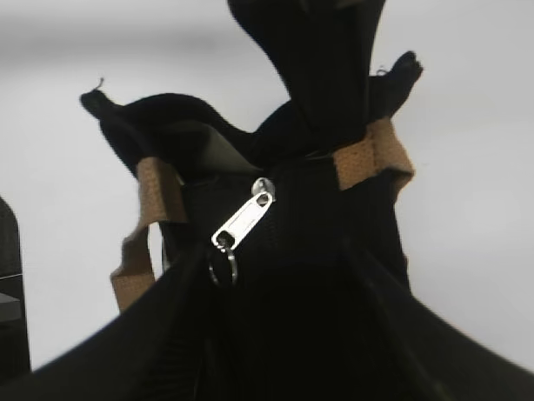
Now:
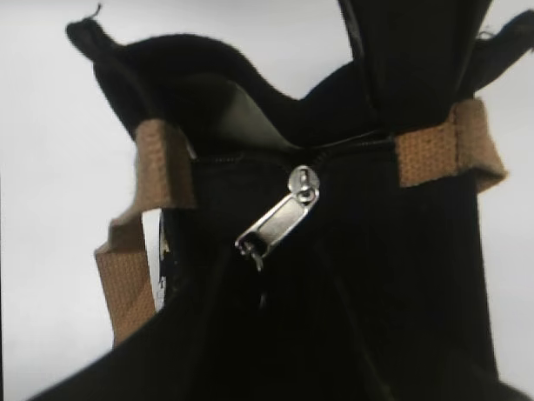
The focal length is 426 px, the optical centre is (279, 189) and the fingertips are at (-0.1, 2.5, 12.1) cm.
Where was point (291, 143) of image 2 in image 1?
[255, 167]
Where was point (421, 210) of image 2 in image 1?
[355, 203]
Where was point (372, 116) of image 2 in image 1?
[311, 138]
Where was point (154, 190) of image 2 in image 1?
[153, 208]
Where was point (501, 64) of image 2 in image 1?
[399, 93]
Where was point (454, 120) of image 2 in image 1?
[371, 136]
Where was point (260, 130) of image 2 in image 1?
[232, 160]
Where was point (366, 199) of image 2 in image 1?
[314, 198]
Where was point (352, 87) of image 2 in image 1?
[293, 118]
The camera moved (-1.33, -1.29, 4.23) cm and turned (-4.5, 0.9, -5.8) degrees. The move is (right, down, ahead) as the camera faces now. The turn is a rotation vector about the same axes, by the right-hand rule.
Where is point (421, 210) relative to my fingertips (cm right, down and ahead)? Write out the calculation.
Same point in image 1: (355, 203)
Lens distortion: small
With the camera's turn undone = (355, 203) rotated by (4.5, -0.9, 5.8) degrees = (348, 177)
Disparity in x = 348 − 421 = -73 px
Pixels from centre = 348 − 279 = 69 px
Depth = (focal length × move right − pixels from centre × move ahead) / disparity = (426 × (-1.33) − 69 × 4.23) / (-73) = (-566.58 − 291.87) / (-73) = -858.45 / (-73) = 11.8 cm
Right of the camera = (x − centre x) × depth / focal length = (421 − 279) × 11.8 / 426 = 3.9 cm
Down from the camera = (y − centre y) × depth / focal length = (210 − 189) × 11.8 / 426 = 0.6 cm
Offset = (right, down, depth) − fingertips = (3.9, 0.6, 11.8) − (-0.1, 2.5, 12.1) = (4.0, -1.9, -0.3) cm
Between the fingers? no
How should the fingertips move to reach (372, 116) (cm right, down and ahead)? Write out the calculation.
Same point in image 1: (311, 138)
Lens distortion: small
With the camera's turn undone = (311, 138) rotated by (4.5, -0.9, 5.8) degrees = (311, 107)
Disparity in x = 311 − 372 = -61 px
Pixels from centre = 311 − 279 = 32 px
Depth = (focal length × move right − pixels from centre × move ahead) / disparity = (426 × (-1.33) − 32 × 4.23) / (-61) = (-566.58 − 135.36) / (-61) = -701.94 / (-61) = 11.5 cm
Right of the camera = (x − centre x) × depth / focal length = (372 − 279) × 11.5 / 426 = 2.5 cm
Down from the camera = (y − centre y) × depth / focal length = (116 − 189) × 11.5 / 426 = -2.0 cm
Offset = (right, down, depth) − fingertips = (2.5, -2.0, 11.5) − (-0.1, 2.5, 12.1) = (2.6, -4.5, -0.6) cm
Between the fingers? no
